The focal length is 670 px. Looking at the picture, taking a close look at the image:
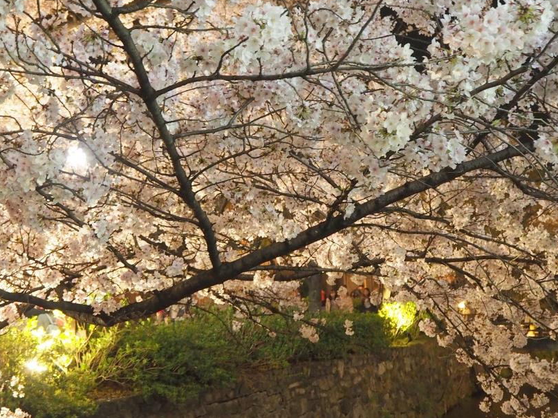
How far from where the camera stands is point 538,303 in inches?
254

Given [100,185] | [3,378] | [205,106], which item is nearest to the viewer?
[100,185]

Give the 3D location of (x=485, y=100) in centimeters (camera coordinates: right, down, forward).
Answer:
(103, -54, 351)

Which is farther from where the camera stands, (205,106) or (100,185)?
(205,106)

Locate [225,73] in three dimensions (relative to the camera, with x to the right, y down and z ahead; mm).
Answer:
(-280, -696, 3487)

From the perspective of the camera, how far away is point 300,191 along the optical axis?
5262 millimetres

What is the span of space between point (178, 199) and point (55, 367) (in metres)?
2.30

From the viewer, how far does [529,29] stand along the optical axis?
113 inches

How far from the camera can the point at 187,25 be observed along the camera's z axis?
3.55m

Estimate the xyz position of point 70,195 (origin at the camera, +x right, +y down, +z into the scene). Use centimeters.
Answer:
(-130, -9, 411)

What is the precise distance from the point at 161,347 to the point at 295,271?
2.57m

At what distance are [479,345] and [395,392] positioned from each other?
426 centimetres

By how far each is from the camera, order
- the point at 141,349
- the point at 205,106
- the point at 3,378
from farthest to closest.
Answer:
the point at 141,349 → the point at 3,378 → the point at 205,106

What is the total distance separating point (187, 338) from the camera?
7.29 meters

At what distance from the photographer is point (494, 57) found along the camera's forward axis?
2.95m

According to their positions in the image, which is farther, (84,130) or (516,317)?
(516,317)

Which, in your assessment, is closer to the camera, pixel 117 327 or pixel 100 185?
pixel 100 185

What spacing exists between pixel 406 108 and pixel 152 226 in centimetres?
199

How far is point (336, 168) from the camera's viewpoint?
4.21 meters

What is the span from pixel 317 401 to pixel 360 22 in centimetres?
596

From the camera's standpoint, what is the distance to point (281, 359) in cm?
878

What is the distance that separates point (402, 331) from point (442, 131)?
385 inches

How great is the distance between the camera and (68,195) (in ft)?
13.2
